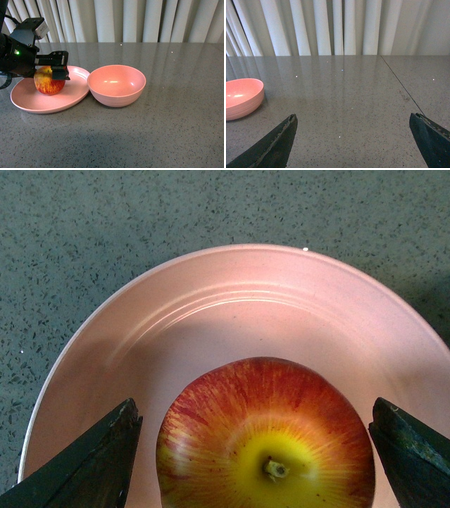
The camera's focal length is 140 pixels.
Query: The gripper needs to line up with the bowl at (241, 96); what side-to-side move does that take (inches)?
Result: 10.7 inches left
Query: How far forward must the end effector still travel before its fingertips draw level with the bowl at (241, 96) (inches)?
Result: 9.2 inches
